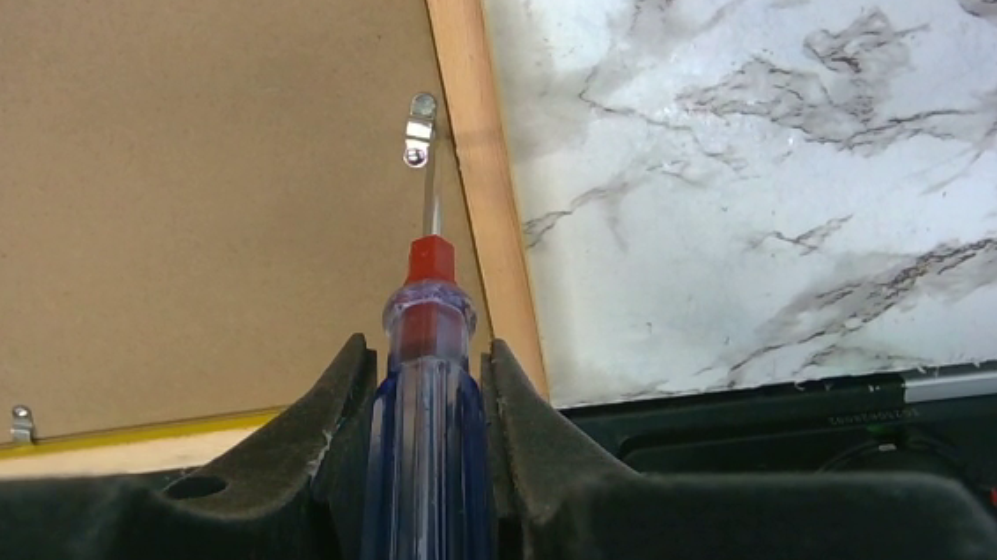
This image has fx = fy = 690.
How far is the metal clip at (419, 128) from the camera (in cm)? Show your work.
Actual size ≈ 2.3 cm
Edges: (416, 168), (423, 94)
Size in the image = √((423 − 416)² + (168 − 94)²) = 74 px
Depth = focal length × actual size / size in the image = 690 × 2.3 / 74 = 21.4 cm
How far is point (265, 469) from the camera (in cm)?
8.0
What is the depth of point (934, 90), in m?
0.217
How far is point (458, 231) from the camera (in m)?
0.233
